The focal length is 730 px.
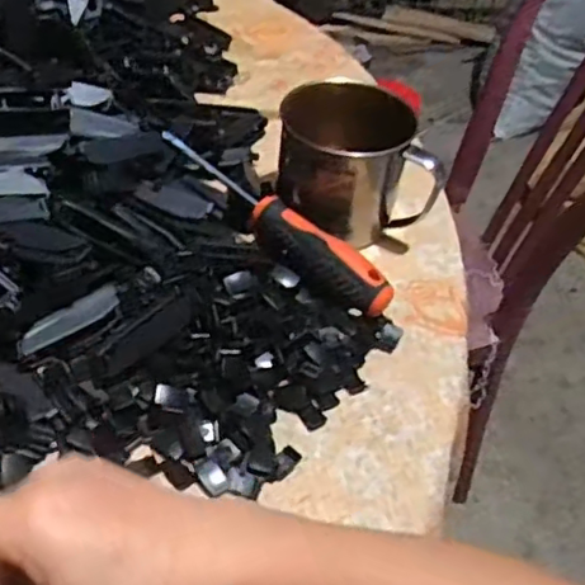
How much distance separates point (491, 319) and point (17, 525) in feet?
2.482

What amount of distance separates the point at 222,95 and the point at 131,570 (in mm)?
466

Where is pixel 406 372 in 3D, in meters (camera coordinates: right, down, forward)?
(0.070, 0.050, 0.465)

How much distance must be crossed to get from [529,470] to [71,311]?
3.557 ft

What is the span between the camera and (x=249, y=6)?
766mm

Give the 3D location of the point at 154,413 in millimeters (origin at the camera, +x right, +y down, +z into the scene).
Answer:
(-80, 69, 416)

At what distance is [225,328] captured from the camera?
445 millimetres

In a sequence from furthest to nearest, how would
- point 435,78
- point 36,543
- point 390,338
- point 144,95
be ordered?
point 435,78 > point 144,95 > point 390,338 > point 36,543

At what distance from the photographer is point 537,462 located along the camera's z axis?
4.316 ft

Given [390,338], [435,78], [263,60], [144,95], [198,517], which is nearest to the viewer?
[198,517]

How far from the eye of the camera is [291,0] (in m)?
1.937

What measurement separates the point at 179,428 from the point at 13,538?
151mm

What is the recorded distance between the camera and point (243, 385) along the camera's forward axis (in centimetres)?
43.2

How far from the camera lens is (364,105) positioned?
508 mm

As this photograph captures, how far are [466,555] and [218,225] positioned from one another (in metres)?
0.263

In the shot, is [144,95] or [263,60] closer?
[144,95]

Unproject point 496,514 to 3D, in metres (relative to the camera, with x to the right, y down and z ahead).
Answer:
(0.320, 0.351, 1.202)

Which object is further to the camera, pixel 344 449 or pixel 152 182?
pixel 152 182

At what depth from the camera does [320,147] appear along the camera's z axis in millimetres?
484

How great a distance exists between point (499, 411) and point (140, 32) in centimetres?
97.9

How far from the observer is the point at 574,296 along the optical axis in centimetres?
146.3

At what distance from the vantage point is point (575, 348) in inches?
52.64

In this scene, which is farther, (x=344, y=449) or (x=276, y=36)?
(x=276, y=36)
